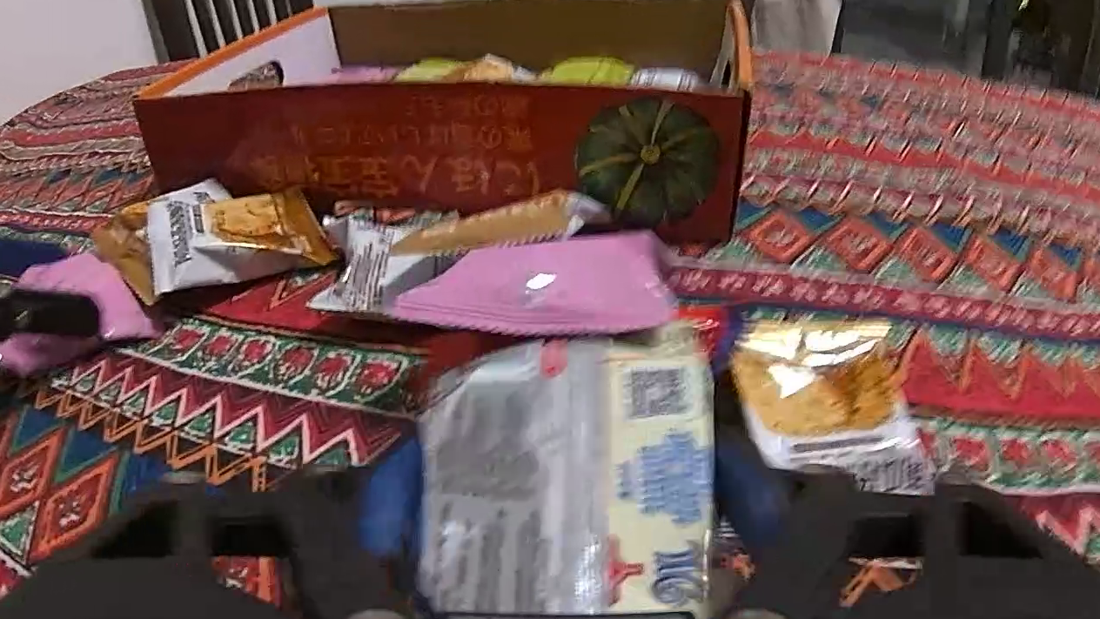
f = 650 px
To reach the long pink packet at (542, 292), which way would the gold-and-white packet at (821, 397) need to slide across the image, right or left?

left

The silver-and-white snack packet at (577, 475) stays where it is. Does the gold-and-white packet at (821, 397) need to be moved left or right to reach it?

left

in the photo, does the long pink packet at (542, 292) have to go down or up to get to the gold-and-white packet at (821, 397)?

down

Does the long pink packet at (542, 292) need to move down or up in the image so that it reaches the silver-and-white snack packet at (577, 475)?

down

